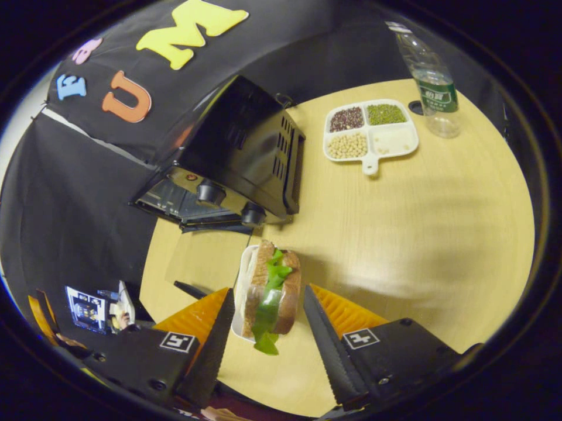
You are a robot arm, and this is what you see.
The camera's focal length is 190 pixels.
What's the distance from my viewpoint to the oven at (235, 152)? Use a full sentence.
The oven at (235, 152) sits 19.9 cm from the camera.

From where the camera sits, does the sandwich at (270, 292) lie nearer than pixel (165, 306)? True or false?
true

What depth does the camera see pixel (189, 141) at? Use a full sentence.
The estimated depth of pixel (189, 141) from the camera is 15.8 cm.

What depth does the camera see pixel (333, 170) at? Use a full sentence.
The camera sees pixel (333, 170) at a depth of 28.7 cm.

